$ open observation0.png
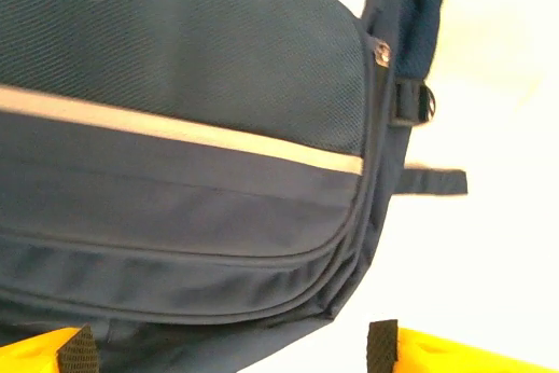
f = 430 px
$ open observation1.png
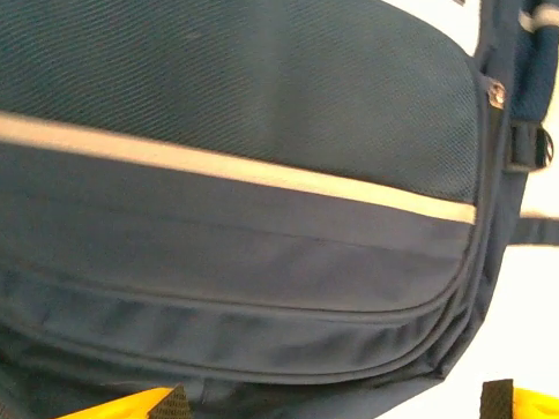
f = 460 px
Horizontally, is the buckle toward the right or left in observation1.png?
right

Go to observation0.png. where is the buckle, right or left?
right

